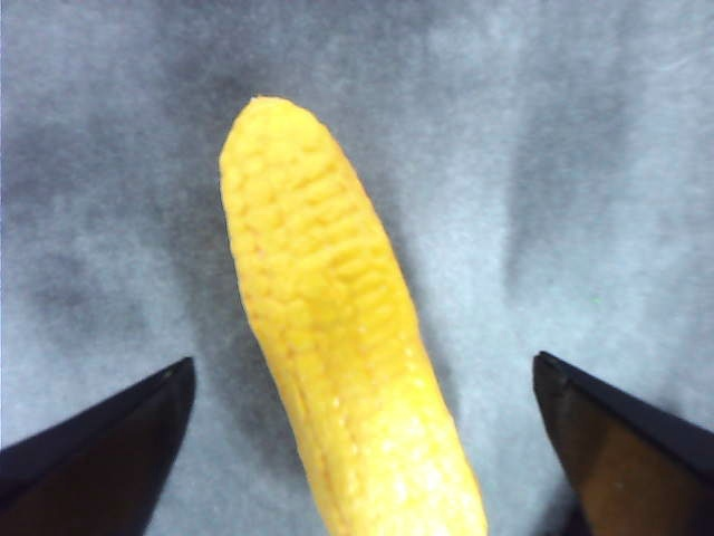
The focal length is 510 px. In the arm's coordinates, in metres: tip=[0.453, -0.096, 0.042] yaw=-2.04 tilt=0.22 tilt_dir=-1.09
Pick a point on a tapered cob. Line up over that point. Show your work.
Tapered cob: at (336, 336)
Spot straight below the gripper: (353, 336)
Error right in the picture ~ -0.008 m
Error up in the picture ~ 0.013 m
Picture right, in the arm's axes = (cos(yaw), sin(yaw)) = (cos(-2.04), sin(-2.04)) = (-0.452, -0.892)
Picture up, in the arm's axes = (-sin(yaw), cos(yaw)) = (0.892, -0.452)
Move = error right * picture right + error up * picture up = -0.008 * (-0.452, -0.892) + 0.013 * (0.892, -0.452) = (0.015, 0.001) m
Goal = tip + move = (0.453, -0.096) + (0.015, 0.001) = (0.468, -0.095) m
Distance to move = sqrt(0.015**2 + 0.001**2) = 0.015 m
Lined up before moving (within 0.02 m)? 0.015 < 0.02, so yes
